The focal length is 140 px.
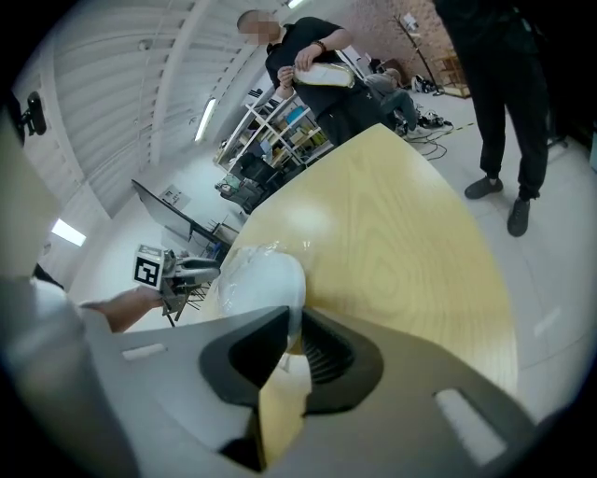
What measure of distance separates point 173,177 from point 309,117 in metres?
3.87

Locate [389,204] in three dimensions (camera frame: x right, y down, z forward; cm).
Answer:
(10.0, -3.5, 13.6)

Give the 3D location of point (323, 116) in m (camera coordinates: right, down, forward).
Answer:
(0.142, -0.677, 0.642)

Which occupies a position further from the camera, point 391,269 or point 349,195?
point 349,195

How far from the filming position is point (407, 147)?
160 mm

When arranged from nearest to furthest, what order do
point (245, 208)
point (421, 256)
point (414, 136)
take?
point (421, 256)
point (414, 136)
point (245, 208)

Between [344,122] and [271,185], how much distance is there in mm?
1259

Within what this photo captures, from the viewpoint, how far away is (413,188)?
120mm

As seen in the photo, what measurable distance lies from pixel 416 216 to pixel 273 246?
0.24m

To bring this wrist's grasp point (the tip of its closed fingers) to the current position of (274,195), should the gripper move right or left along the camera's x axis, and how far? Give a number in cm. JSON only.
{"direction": "left", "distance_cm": 8.5}

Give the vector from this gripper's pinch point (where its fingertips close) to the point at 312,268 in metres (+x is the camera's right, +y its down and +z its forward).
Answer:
(0.024, -0.014, 0.062)

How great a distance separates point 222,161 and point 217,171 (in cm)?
35.3

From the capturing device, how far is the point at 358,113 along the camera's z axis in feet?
1.84

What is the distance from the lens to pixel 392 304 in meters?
0.08

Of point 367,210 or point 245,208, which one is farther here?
point 245,208

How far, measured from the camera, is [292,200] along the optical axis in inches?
14.25

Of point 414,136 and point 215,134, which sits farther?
point 215,134

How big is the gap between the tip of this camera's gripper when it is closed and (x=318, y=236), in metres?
0.11

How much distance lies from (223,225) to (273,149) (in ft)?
6.31

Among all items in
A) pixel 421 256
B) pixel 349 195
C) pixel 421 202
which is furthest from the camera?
pixel 349 195

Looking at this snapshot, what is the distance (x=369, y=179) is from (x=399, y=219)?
0.10 m

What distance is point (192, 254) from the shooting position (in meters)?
2.08

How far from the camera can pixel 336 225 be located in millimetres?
182

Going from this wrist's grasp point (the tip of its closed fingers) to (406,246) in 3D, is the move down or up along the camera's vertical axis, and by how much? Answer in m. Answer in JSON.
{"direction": "up", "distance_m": 0.045}

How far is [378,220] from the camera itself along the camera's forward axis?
13.6 cm

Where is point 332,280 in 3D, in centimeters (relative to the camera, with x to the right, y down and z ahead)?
(3.5, 4.4, 13.6)

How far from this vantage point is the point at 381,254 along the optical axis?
114mm
